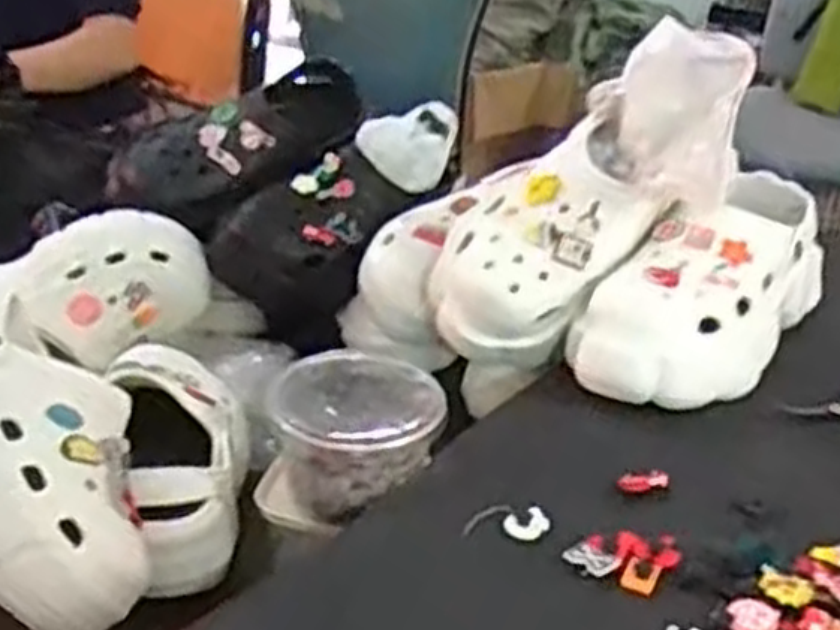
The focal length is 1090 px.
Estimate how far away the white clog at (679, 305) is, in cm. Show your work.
Opposite edges: (808, 191), (602, 397)
Physical span: about 21.3 cm
Apparent span = sqrt((808 - 602)^2 + (397 - 191)^2) = 291 px
Depth = focal length * physical span / apparent span = 1090 * 21.3 / 291 = 79.8 cm
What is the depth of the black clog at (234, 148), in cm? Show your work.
Opposite edges: (120, 205), (331, 60)
Physical span: about 24.9 cm
Apparent span = sqrt((331 - 120)^2 + (205 - 60)^2) = 256 px
Depth = focal length * physical span / apparent span = 1090 * 24.9 / 256 = 106.0 cm
